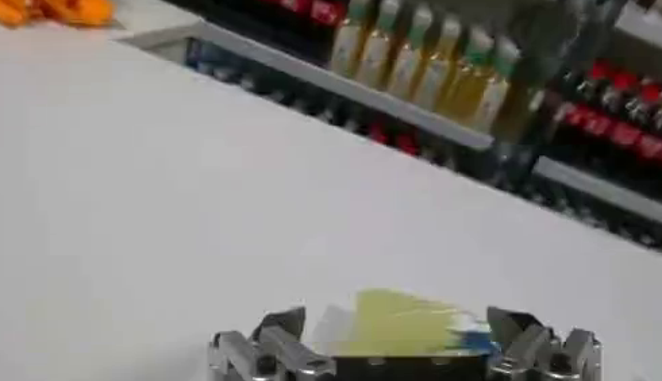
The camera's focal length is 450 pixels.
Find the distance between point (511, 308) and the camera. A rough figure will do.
~35 centimeters
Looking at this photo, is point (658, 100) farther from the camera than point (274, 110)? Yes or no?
Yes
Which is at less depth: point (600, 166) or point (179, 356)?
Point (179, 356)
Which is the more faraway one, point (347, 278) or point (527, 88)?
Point (527, 88)
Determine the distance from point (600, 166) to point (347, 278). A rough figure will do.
~99 centimeters
